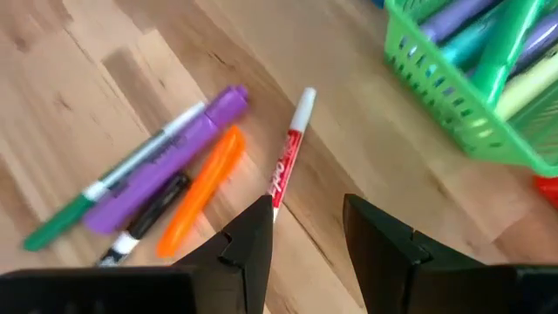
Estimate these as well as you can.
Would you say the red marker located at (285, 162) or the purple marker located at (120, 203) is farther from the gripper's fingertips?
purple marker
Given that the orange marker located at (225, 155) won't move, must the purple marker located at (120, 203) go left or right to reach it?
right
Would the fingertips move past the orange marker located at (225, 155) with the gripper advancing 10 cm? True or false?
True.
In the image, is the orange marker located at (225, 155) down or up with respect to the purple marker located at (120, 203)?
up
